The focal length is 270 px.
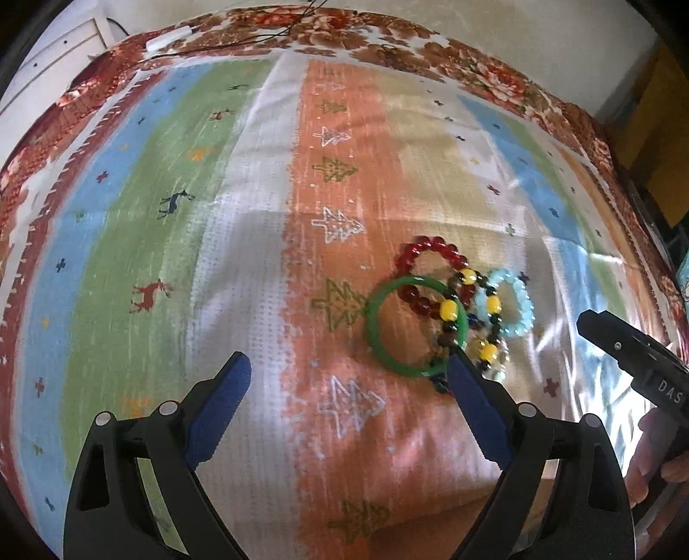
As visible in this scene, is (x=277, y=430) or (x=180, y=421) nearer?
(x=180, y=421)

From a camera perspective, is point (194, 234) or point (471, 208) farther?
point (471, 208)

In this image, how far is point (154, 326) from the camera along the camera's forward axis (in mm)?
140

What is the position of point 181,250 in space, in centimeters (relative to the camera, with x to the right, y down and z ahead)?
(-12.4, -2.5, 16.7)

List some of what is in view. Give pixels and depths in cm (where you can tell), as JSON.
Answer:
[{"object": "green bangle", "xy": [376, 340]}, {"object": "light blue bead bracelet", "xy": [521, 301]}, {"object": "striped cloth", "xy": [241, 267], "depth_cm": 17.4}, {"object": "red bead bracelet", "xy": [430, 252]}]

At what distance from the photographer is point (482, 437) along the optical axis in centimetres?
7.2

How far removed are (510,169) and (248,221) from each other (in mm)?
368

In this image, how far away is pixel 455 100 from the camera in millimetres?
403

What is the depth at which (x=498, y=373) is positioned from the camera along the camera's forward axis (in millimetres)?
173

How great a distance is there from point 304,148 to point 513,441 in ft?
0.92

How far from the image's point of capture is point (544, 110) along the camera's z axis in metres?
0.54

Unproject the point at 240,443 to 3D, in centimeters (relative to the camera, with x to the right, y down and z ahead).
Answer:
(-6.3, 9.2, 12.4)

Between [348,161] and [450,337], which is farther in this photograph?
[348,161]

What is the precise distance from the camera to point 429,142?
0.29 meters

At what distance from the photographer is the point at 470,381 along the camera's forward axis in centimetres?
8.9

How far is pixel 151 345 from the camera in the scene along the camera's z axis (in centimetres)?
13.5

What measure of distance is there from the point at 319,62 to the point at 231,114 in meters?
0.25
